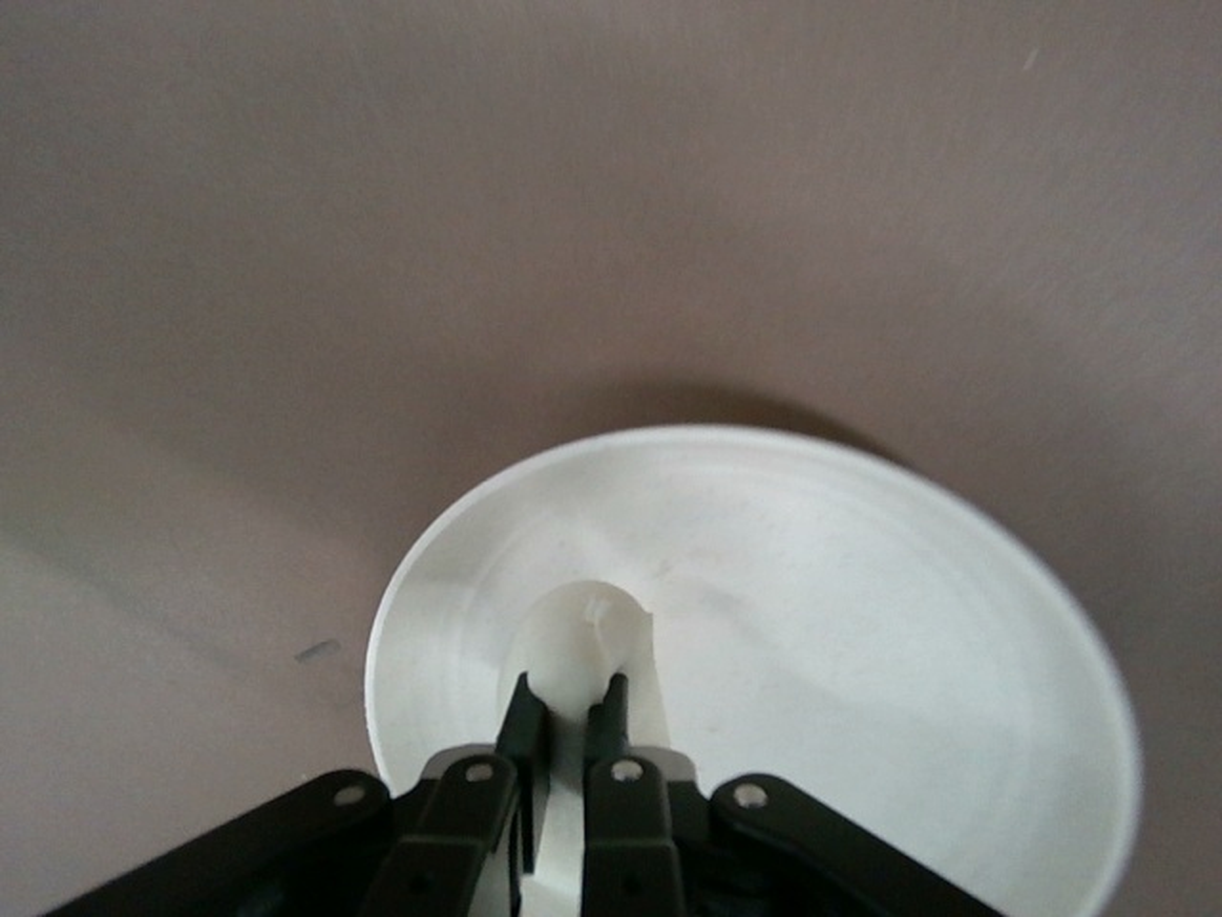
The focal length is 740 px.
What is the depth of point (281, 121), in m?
0.183
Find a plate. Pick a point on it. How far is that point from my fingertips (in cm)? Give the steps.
Where the fingertips would meet: at (570, 746), depth ≈ 16.4 cm
Plate: at (863, 644), depth ≈ 19.7 cm
Ahead = object depth - fingertip depth = 19.7 - 16.4 = 3.3 cm
Right of the fingertips ≈ 7.6 cm
Down from the fingertips ≈ -1.5 cm
Straight-line distance = √(ahead² + right² + down²) = √(3.3² + 7.6² + (-1.5)²) = 8.4 cm
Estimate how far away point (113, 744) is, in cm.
28.7
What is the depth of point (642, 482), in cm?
19.0
